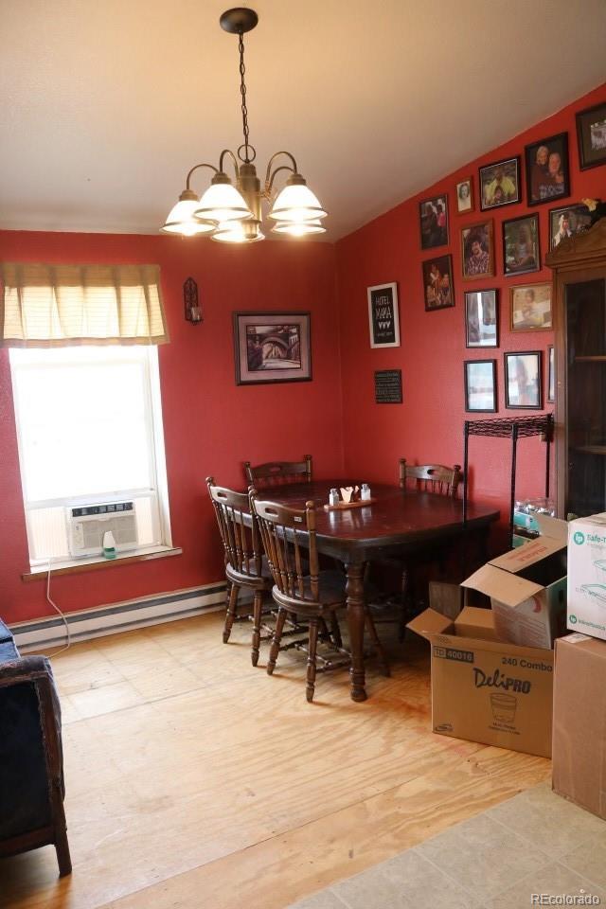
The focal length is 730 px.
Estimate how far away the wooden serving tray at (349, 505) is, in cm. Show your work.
Endpoints: (323, 507), (375, 503)
Physical size ≈ 26.6 cm
Size in pixels = √((375 − 323)² + (507 − 503)²) = 52 px
Depth = focal length × physical size ÷ size in pixels = 730 × 26.6 ÷ 52 = 373.4 cm
